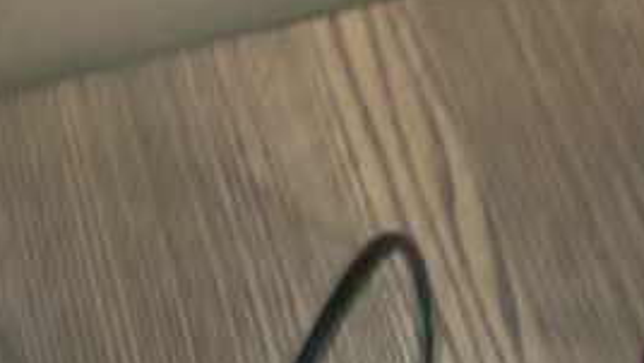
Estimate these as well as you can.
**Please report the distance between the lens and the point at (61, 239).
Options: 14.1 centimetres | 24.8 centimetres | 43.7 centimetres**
24.8 centimetres

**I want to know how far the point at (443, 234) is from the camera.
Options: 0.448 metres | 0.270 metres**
0.270 metres

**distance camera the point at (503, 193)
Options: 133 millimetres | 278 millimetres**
278 millimetres

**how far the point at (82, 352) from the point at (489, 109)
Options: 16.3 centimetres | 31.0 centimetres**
16.3 centimetres

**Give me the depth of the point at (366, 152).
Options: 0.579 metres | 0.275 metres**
0.275 metres

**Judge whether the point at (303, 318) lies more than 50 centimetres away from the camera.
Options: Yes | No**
No

